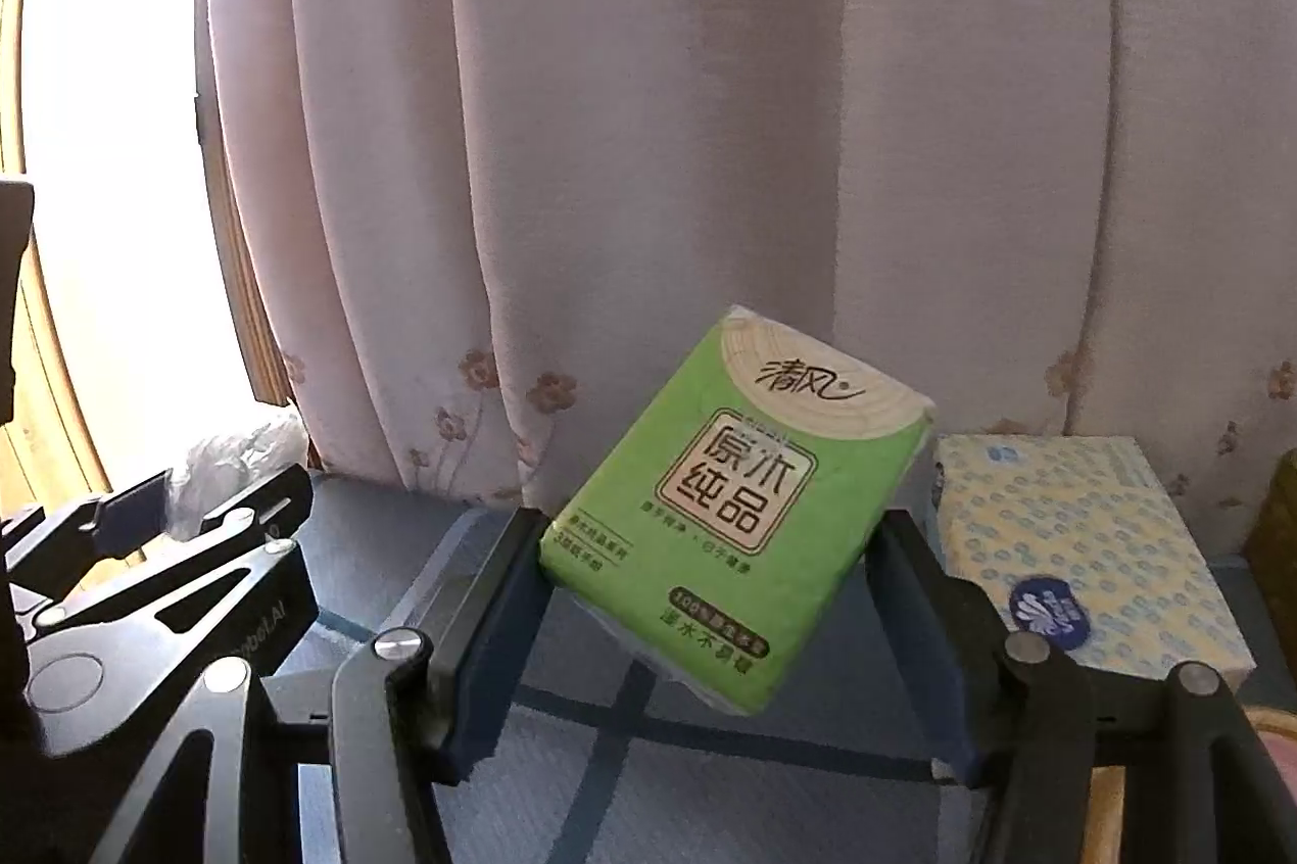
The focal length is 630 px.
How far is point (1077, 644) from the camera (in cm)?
13.1
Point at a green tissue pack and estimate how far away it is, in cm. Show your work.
Pixel: (720, 528)
Edges: (628, 431), (849, 569)
Size in pixels = sqrt((849 - 628)^2 + (569 - 431)^2) = 261 px
Physical size ≈ 4.5 cm
Distance from the camera = focal length * physical size / size in pixels = 630 * 4.5 / 261 = 10.9 cm
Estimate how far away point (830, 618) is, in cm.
21.5
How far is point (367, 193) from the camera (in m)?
0.214
